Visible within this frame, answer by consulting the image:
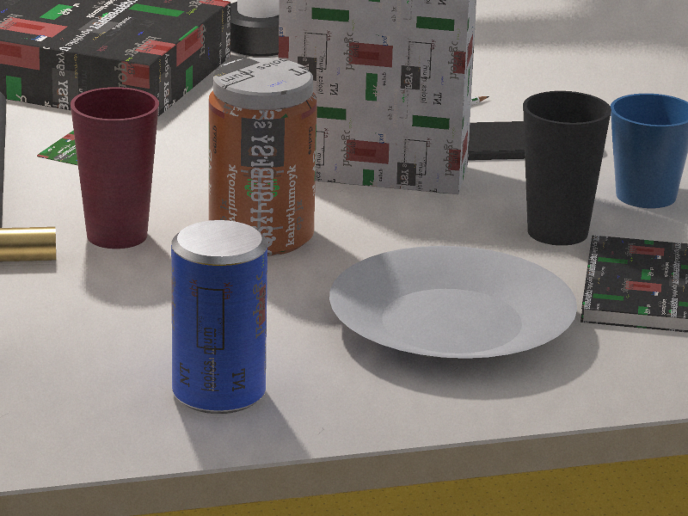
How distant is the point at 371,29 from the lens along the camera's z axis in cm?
192.6

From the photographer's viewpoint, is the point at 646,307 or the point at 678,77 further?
the point at 678,77

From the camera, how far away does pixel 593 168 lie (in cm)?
186.7

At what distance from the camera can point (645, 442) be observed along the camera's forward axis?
1641 mm

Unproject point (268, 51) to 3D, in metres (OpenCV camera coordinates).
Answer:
(-0.072, -0.199, 2.251)

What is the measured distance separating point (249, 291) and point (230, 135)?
0.252 metres

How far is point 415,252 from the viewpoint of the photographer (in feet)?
5.996

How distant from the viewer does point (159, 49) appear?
2.107 meters

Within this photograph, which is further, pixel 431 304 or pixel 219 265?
pixel 431 304

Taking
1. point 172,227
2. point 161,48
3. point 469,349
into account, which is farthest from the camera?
point 161,48

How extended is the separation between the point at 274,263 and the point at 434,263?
0.128 metres

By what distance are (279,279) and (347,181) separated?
0.632 ft

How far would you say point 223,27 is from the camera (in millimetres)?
2220

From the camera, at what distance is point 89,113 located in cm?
186.2

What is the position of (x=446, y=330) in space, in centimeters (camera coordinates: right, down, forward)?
(7.7, 5.4, 174.5)

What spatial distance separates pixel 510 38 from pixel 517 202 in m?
0.393

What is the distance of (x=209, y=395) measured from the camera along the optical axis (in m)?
1.621

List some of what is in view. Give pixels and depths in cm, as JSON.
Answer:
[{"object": "plate", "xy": [453, 302], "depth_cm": 178.8}, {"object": "cup", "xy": [562, 162], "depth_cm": 185.3}]
